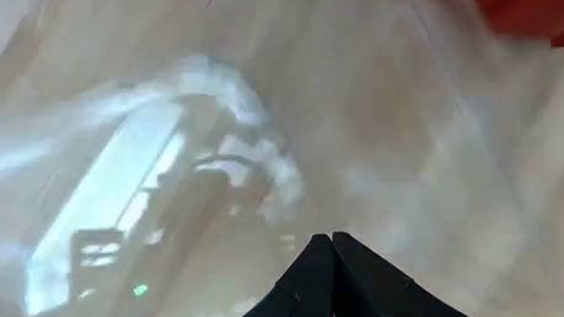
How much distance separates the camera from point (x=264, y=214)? Depth: 17.3 cm.
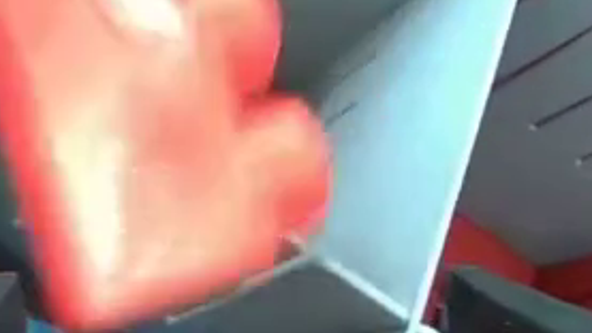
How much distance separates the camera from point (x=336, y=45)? Depth: 37.1 cm.
